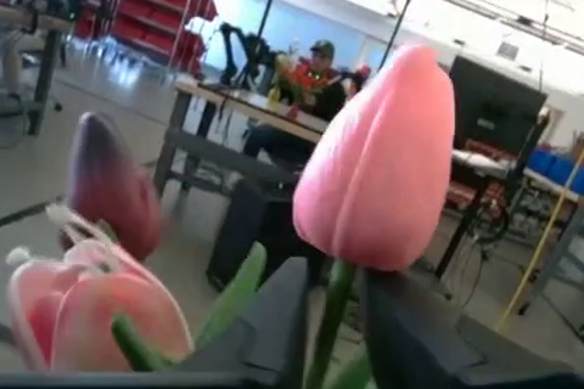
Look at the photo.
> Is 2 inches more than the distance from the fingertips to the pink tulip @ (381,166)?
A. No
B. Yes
B
